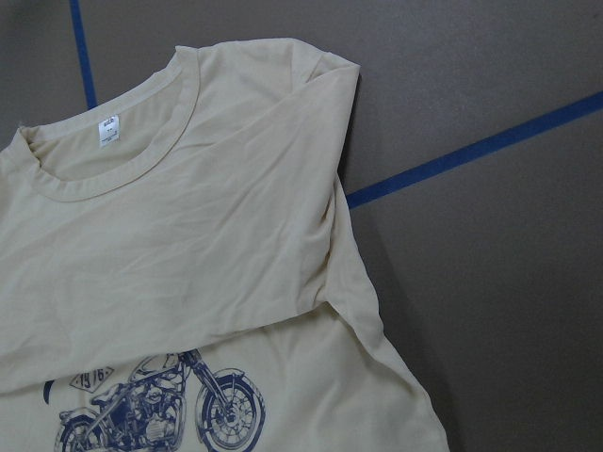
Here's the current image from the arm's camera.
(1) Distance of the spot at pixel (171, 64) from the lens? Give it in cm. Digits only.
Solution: 36.1
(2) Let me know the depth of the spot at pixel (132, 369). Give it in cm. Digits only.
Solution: 31.5
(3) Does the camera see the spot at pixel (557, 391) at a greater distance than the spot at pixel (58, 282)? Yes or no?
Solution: no
